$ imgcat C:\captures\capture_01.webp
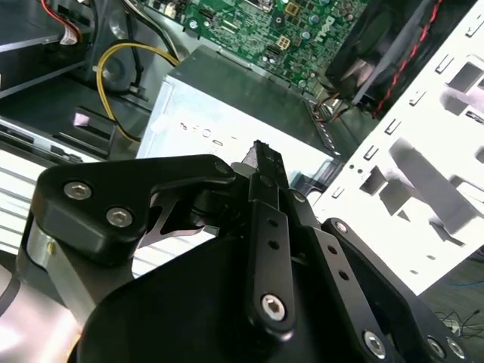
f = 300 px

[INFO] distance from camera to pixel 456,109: 337 mm
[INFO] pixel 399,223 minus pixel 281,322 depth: 388 mm
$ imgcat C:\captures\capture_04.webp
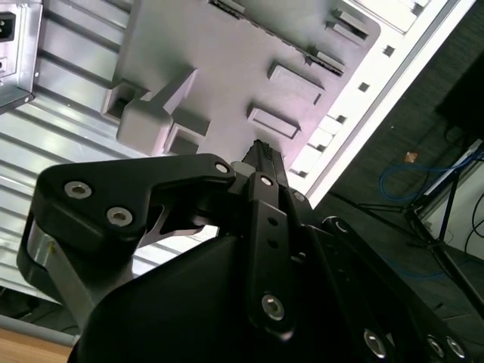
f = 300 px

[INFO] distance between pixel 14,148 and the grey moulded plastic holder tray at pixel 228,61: 285 mm
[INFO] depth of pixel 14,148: 363 mm
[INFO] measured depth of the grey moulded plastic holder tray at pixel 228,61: 297 mm
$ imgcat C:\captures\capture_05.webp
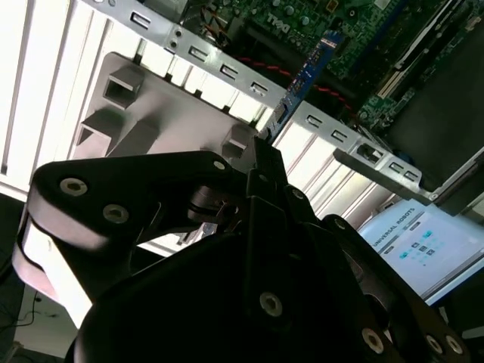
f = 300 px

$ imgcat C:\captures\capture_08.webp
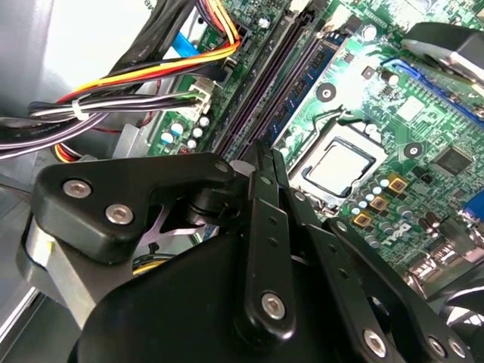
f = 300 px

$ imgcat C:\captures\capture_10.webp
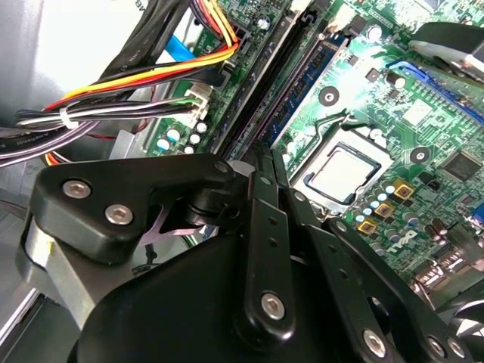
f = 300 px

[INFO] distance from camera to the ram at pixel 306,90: 168 mm
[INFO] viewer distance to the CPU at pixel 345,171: 197 mm
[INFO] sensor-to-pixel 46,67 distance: 189 mm
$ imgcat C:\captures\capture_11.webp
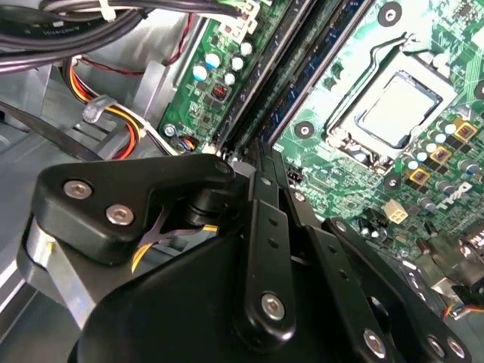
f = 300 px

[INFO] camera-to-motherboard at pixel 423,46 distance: 162 mm
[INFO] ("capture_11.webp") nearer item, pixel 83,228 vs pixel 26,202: pixel 83,228
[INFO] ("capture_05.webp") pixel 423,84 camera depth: 343 mm
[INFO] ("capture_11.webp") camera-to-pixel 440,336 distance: 84 mm
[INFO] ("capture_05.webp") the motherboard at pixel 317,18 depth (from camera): 311 mm
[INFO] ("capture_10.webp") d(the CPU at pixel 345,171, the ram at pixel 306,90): 61 mm
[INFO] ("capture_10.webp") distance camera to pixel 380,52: 162 mm
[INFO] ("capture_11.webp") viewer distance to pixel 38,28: 107 mm
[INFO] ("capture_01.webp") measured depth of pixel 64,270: 73 mm
